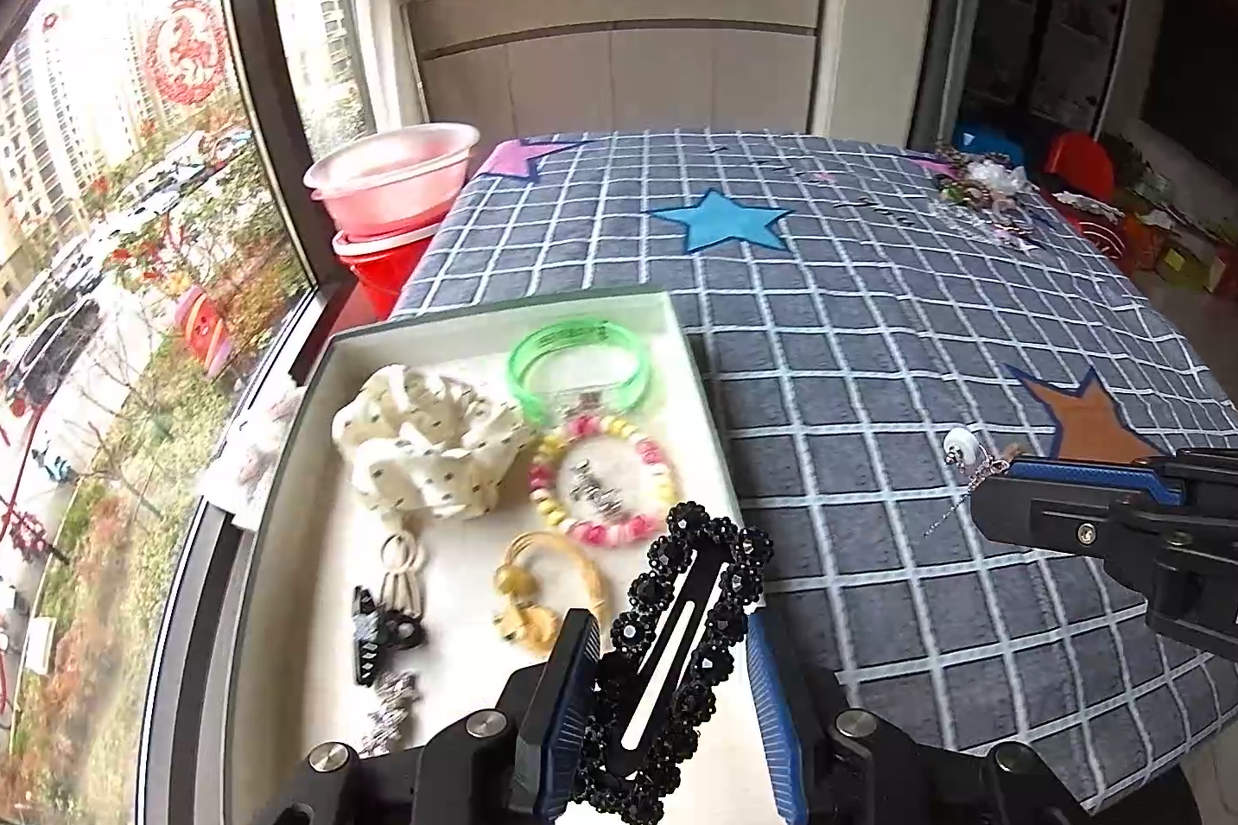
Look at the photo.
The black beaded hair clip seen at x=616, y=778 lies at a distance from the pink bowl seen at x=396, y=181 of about 43.2 inches.
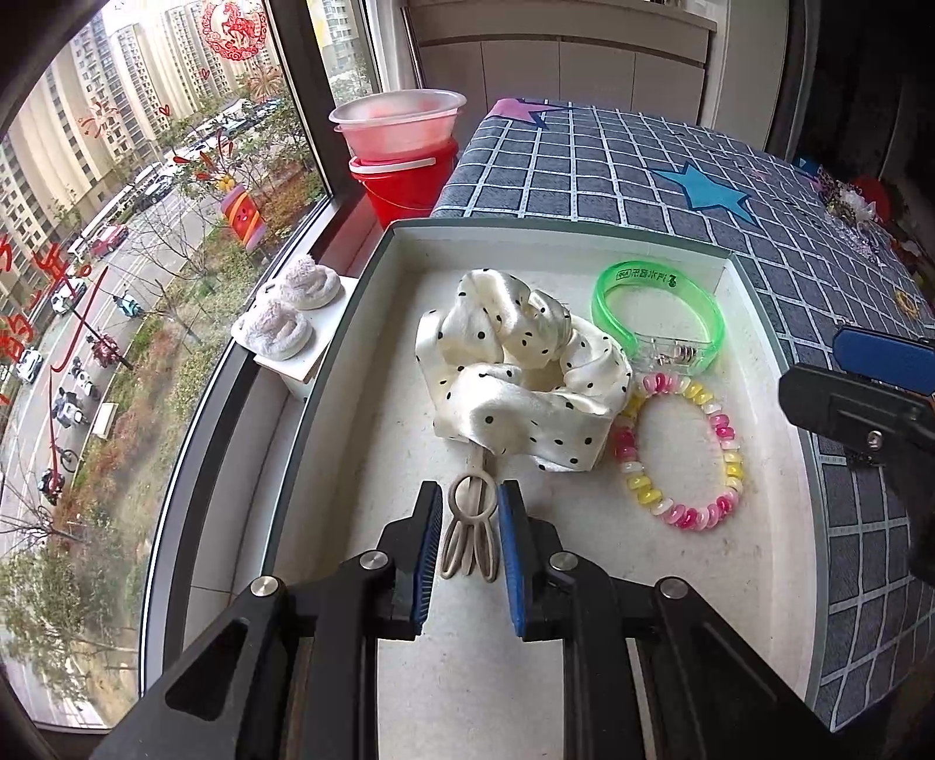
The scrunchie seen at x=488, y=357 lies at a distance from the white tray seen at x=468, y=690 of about 4.9 inches.
